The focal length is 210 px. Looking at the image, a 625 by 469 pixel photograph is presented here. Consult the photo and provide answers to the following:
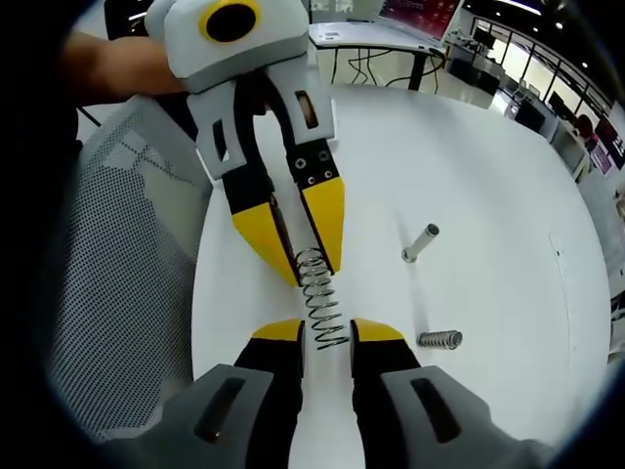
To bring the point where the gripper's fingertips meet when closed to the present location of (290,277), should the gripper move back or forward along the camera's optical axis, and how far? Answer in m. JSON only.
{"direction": "back", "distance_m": 0.022}

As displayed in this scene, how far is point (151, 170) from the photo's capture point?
18.0 cm

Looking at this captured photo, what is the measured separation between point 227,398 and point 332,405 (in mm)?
138

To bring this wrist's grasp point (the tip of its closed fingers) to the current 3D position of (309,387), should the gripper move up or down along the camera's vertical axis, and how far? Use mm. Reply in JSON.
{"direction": "down", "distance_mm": 73}

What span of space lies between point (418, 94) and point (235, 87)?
0.51 meters

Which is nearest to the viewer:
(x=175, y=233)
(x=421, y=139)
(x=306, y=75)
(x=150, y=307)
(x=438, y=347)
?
(x=306, y=75)

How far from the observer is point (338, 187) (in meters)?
0.10

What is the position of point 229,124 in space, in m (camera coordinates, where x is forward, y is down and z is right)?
(0.095, -0.058, -0.050)

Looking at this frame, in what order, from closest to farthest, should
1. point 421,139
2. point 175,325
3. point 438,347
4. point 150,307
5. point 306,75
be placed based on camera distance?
point 306,75 → point 438,347 → point 150,307 → point 175,325 → point 421,139

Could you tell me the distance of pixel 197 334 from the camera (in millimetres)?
161

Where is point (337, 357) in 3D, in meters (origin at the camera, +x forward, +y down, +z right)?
(0.155, 0.109, 0.015)

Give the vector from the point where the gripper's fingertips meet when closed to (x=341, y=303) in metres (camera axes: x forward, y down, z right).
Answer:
(0.053, 0.004, 0.015)

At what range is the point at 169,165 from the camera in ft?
0.67

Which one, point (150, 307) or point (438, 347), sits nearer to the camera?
point (438, 347)

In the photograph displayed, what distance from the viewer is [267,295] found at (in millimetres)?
183

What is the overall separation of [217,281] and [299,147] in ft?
0.53

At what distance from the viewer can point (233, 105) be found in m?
0.09

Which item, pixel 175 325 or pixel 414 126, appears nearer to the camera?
pixel 175 325

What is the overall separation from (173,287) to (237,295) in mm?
95

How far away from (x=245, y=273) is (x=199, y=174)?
166 mm

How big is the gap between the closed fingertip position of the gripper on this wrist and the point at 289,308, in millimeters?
61

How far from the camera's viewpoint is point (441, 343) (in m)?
0.12

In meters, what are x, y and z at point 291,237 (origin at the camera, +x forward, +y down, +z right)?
(0.212, 0.007, -0.030)

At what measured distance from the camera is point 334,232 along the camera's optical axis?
0.335 ft

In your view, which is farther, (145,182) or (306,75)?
(145,182)

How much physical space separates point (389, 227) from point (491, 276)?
0.15 metres

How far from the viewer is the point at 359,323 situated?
102mm
